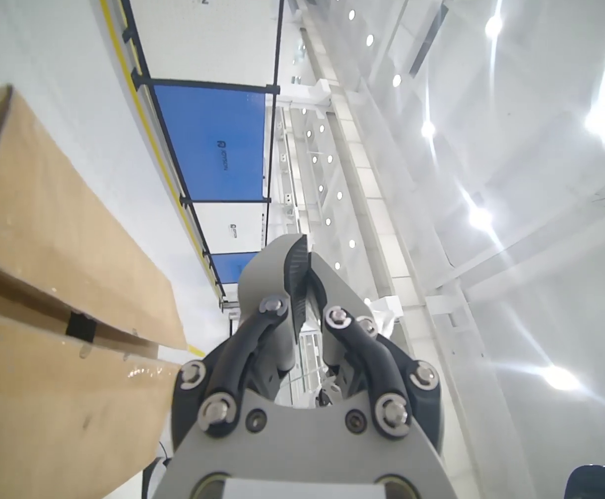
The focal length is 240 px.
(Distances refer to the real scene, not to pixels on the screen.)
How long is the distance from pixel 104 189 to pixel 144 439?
5.972 feet

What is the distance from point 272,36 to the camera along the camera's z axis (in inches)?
68.45

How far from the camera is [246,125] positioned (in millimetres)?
2329

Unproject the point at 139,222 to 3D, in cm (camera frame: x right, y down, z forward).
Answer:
(-141.0, -23.0, 203.8)

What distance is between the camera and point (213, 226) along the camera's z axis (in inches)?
142.87

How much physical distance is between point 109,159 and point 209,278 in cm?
347.1

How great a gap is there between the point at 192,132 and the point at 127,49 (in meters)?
0.756

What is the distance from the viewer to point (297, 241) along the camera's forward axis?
4.81 inches

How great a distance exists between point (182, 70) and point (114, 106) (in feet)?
1.994

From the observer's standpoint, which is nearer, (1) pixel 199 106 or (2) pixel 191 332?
(1) pixel 199 106

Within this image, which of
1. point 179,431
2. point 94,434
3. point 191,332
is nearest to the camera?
point 179,431

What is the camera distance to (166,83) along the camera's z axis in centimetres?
191.1

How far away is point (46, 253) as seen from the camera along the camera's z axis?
12.0 centimetres

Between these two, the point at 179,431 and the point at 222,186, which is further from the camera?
the point at 222,186

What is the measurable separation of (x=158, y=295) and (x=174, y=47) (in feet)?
7.321

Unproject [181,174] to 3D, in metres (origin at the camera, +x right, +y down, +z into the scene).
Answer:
(-1.396, -0.861, 2.732)

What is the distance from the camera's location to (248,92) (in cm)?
206.3

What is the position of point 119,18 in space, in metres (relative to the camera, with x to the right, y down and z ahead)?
(-1.273, -1.597, 1.520)

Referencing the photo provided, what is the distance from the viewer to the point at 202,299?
4.162 metres

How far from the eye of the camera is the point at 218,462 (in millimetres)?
53

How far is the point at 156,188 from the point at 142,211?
38.8 cm

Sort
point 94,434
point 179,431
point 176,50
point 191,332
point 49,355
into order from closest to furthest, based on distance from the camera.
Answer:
point 179,431
point 49,355
point 94,434
point 176,50
point 191,332
